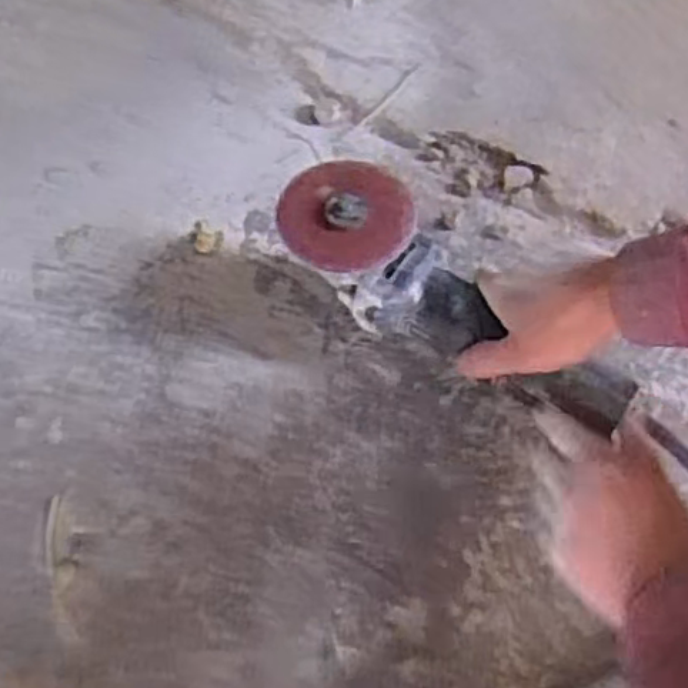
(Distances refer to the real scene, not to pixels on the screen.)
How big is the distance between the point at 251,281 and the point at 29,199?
0.20 meters

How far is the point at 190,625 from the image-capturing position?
60.4 cm

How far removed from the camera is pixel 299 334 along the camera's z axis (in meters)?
0.70

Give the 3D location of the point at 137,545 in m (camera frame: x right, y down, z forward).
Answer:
(-0.135, 0.132, 0.631)

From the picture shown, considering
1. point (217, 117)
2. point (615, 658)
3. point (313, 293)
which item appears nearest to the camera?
point (615, 658)

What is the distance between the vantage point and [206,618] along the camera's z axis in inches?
23.86

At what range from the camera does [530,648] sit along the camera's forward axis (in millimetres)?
595

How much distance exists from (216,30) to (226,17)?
16mm

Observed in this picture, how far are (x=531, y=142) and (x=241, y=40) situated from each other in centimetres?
28.5

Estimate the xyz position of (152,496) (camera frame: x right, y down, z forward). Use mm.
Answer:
(-130, 101, 645)

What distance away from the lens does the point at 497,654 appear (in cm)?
59.4

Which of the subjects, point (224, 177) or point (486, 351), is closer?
point (486, 351)

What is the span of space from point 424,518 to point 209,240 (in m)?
0.28

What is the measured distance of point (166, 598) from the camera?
2.011ft

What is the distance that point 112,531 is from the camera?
63.4 centimetres

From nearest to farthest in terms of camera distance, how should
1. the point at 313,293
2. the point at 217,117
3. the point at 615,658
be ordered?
the point at 615,658
the point at 313,293
the point at 217,117

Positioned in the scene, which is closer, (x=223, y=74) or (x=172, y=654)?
(x=172, y=654)

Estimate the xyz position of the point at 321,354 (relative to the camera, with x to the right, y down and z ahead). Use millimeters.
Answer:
(-16, 7, 695)

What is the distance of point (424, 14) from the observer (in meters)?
0.84

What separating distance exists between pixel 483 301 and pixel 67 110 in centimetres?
42.2

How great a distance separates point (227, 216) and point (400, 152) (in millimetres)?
159

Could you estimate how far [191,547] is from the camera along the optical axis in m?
0.63
